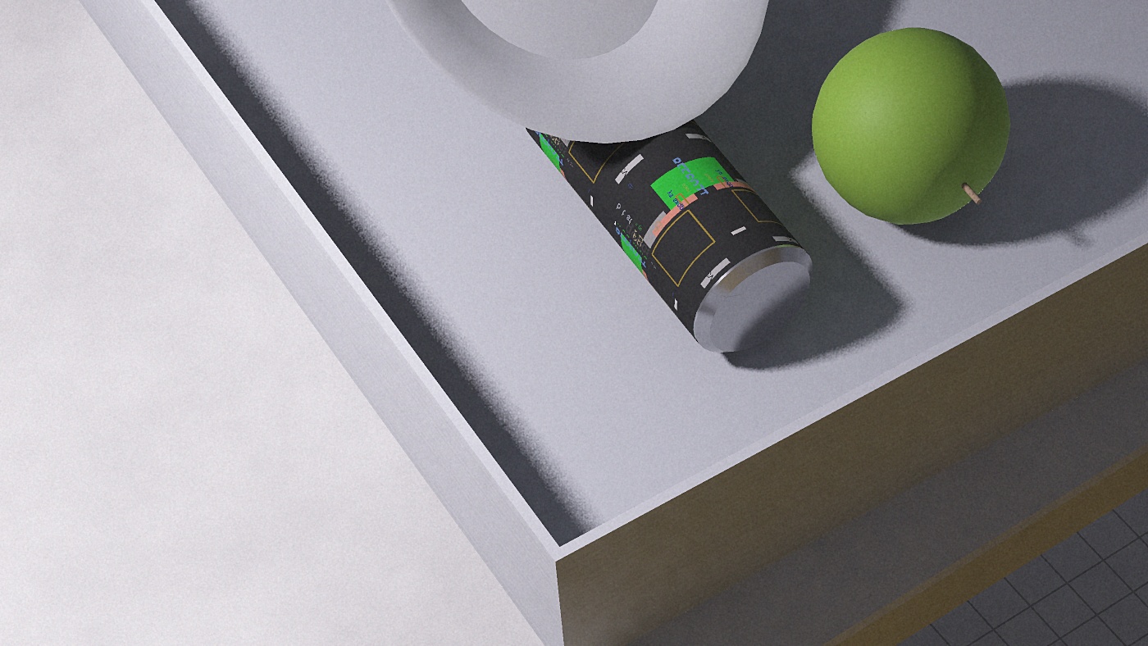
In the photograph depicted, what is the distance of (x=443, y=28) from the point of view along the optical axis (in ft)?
4.24

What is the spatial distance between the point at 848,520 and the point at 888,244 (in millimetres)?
129

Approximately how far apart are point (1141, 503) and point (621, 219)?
97.9cm

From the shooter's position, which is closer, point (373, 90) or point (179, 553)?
point (179, 553)

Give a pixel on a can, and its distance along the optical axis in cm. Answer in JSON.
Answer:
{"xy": [691, 231], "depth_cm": 129.0}

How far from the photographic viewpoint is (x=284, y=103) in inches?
55.35

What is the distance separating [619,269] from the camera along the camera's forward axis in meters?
1.34

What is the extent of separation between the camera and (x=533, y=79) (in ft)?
4.29

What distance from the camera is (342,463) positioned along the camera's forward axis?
4.263 ft

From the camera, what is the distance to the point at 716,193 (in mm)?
1297

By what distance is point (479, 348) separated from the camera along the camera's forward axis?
4.347ft

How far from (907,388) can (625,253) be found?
16.5cm

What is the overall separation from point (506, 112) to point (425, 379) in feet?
0.39

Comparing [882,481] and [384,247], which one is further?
[384,247]

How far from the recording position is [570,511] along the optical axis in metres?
1.28

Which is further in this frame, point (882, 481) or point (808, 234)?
point (808, 234)

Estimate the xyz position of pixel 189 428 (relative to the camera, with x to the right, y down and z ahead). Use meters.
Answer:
(-0.146, 0.040, 1.313)

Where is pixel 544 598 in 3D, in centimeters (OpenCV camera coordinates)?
(-1.1, 9.7, 121.5)
